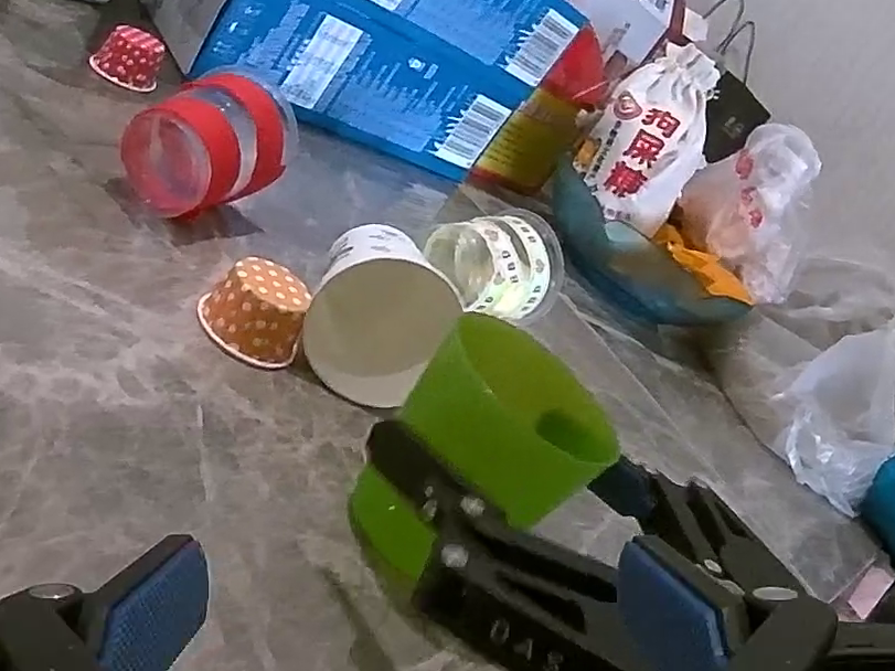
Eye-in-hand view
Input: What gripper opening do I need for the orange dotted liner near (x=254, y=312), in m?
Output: 0.044 m
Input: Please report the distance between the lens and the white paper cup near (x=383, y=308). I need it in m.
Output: 0.349 m
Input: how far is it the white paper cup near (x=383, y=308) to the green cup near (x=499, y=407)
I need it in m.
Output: 0.112 m
